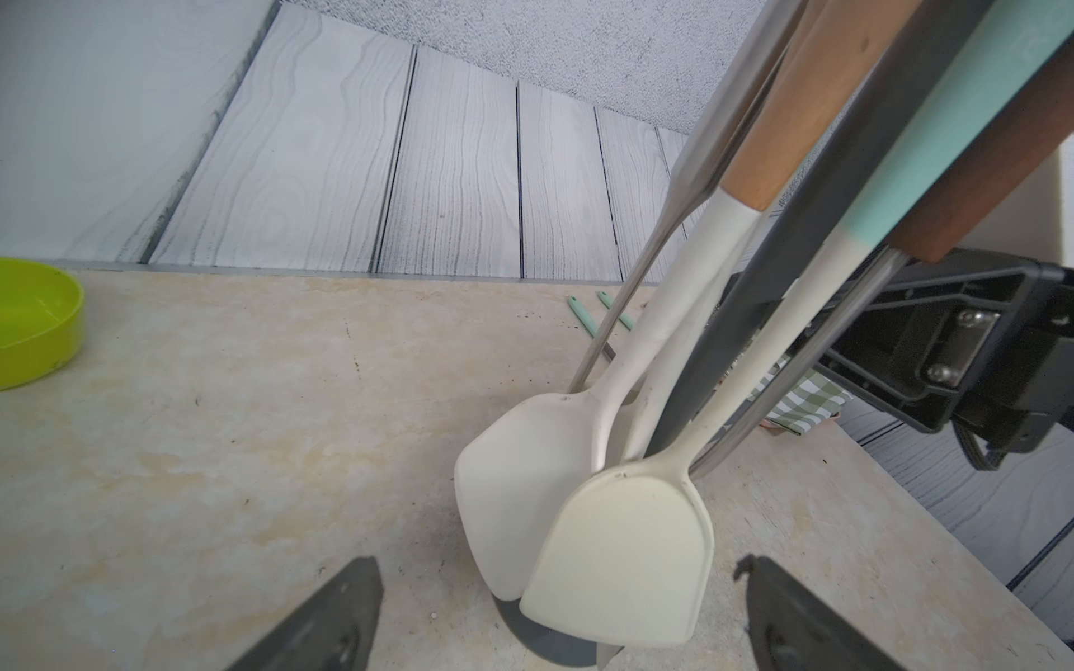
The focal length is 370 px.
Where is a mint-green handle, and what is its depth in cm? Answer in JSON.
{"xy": [912, 161], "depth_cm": 9.2}
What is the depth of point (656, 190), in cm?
66.5
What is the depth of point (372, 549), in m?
0.276
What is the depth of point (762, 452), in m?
0.508
